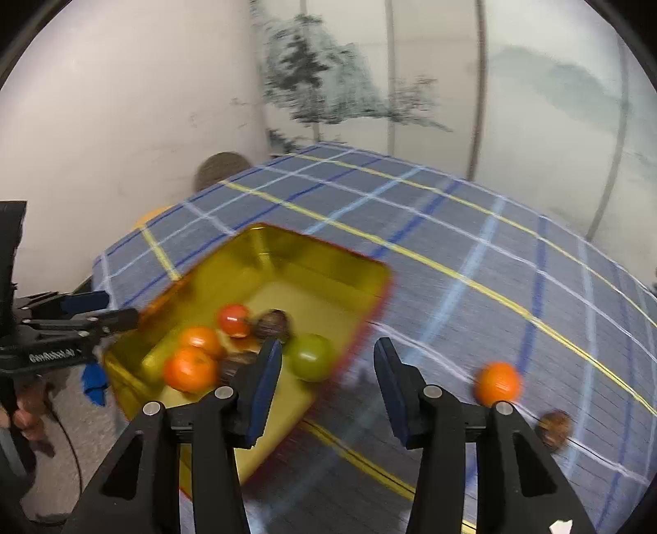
Input: How far off is the spot at pixel (236, 139) from whoever took this picture?
[A] 100.7 centimeters
[B] 151.0 centimeters
[C] 226.5 centimeters
[D] 339.7 centimeters
Output: [B]
Input: How far off is the loose orange at pixel (498, 382) from whoever took this picture?
[A] 14.4 centimeters
[B] 25.6 centimeters
[C] 8.1 centimeters
[D] 45.7 centimeters
Output: [A]
Input: How far off is the spot at pixel (292, 205) from whoever took this picture?
[A] 41.1 centimeters
[B] 84.1 centimeters
Output: [A]
Input: How far off is the spot at pixel (414, 217) from whoever took this picture?
[A] 76.4 centimeters
[B] 36.3 centimeters
Output: [B]
Input: How far off is the spot at pixel (203, 252) from whoever took this picture?
[A] 11.7 centimeters
[B] 19.9 centimeters
[C] 57.1 centimeters
[D] 33.7 centimeters
Output: [D]
Input: How far off is the spot at pixel (303, 208) from whoever took this picture?
[A] 12.8 centimeters
[B] 27.4 centimeters
[C] 40.1 centimeters
[D] 18.7 centimeters
Output: [C]
